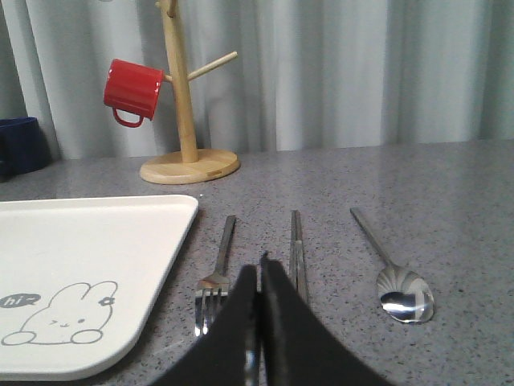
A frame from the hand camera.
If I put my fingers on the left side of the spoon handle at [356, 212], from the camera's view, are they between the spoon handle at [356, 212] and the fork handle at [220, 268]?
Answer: yes
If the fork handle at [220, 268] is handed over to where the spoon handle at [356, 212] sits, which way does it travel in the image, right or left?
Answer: right
